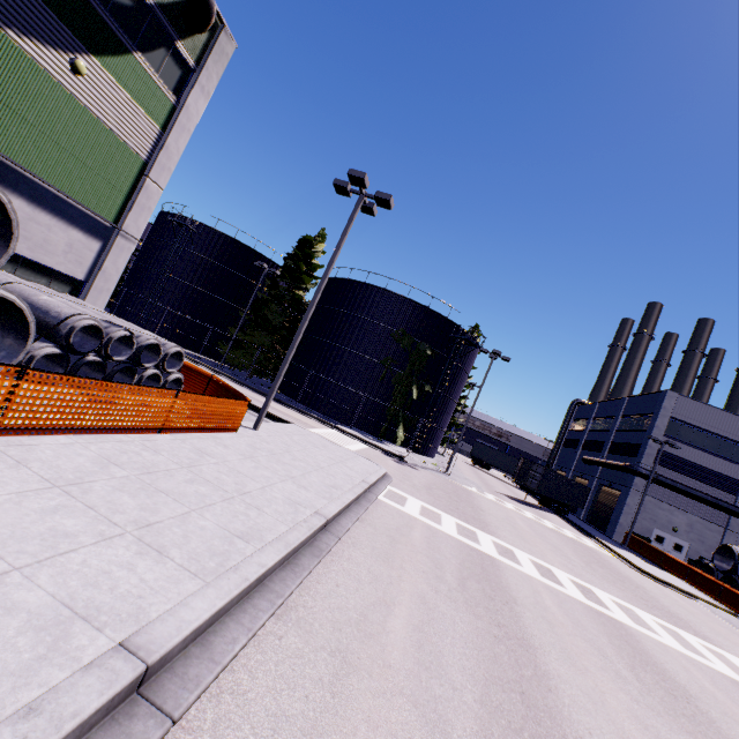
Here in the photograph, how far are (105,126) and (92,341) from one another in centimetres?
908

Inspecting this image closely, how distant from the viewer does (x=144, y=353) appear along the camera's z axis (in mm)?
12148

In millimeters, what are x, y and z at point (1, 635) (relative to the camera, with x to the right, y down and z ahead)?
(-2741, 1984, 2754)

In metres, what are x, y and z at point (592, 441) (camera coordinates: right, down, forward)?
(28.70, 9.27, 47.47)

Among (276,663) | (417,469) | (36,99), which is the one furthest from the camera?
(417,469)

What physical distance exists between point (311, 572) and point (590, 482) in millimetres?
46580

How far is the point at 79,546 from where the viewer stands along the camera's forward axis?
3.98 meters

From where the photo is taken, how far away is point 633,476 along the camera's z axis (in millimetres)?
34906

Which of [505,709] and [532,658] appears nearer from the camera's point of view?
[505,709]

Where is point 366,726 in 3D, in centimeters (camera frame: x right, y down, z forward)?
(-3, 354, 366)

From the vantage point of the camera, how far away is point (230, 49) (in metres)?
16.6

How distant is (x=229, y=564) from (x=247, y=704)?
1726 millimetres

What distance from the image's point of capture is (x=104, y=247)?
15.1 m

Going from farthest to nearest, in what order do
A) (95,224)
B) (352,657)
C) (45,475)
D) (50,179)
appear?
(95,224), (50,179), (45,475), (352,657)

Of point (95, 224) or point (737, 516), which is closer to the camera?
point (95, 224)

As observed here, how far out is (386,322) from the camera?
32.1 meters

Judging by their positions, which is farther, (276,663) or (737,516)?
(737,516)

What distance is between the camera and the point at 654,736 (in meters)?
5.70

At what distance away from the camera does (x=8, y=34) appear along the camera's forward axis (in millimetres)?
10398

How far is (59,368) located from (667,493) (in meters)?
44.7

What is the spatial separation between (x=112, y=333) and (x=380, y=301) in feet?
79.0

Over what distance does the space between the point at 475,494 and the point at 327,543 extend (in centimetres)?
1953

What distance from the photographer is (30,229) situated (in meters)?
12.6
